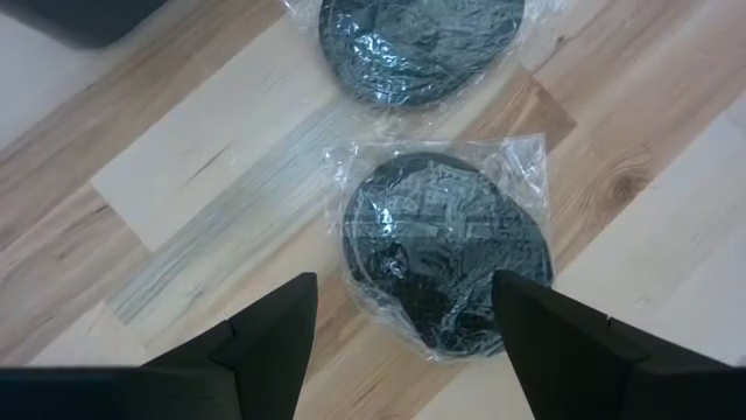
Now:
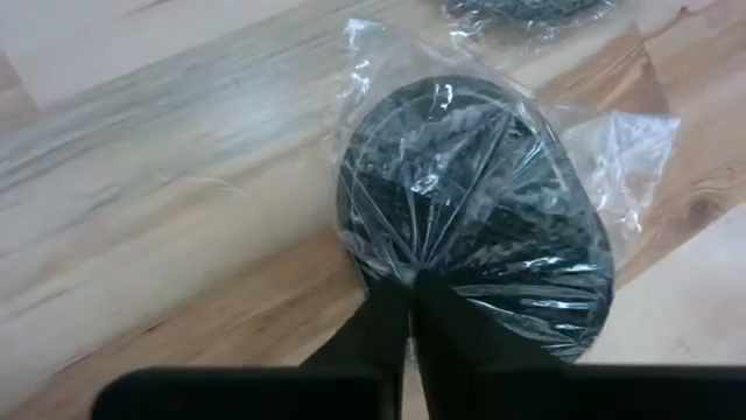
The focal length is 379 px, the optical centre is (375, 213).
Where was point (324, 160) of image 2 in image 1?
[316, 235]
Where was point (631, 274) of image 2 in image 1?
[574, 253]
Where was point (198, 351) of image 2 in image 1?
hidden
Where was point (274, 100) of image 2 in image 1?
[276, 208]
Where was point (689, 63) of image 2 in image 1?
[578, 77]
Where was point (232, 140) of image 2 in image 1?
[258, 239]
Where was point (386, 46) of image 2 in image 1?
[337, 149]
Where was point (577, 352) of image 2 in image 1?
hidden
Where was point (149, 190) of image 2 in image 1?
[219, 282]
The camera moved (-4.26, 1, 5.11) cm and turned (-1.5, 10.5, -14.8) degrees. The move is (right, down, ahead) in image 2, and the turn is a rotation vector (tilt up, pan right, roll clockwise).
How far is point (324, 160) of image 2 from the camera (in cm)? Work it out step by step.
Same point in image 1: (316, 235)
Lens distortion: small
With the camera's turn undone = (316, 235) rotated by (1.5, -10.5, 14.8) degrees = (240, 200)
Parallax in x = 240 - 324 = -84 px
Pixels from centre = 240 - 375 = -135 px
Depth = (focal length * move right - pixels from centre * move ahead) / parallax = (379 * (-4.26) - (-135) * 5.11) / (-84) = (-1614.54 - (-689.85)) / (-84) = -924.69 / (-84) = 11.0 cm
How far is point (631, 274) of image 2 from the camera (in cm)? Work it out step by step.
Same point in image 1: (574, 253)
Lens distortion: small
With the camera's turn undone = (574, 253) rotated by (1.5, -10.5, 14.8) degrees = (479, 278)
Parallax in x = 479 - 631 = -152 px
Pixels from centre = 479 - 375 = 104 px
Depth = (focal length * move right - pixels from centre * move ahead) / parallax = (379 * (-4.26) - 104 * 5.11) / (-152) = (-1614.54 - 531.44) / (-152) = -2145.98 / (-152) = 14.1 cm
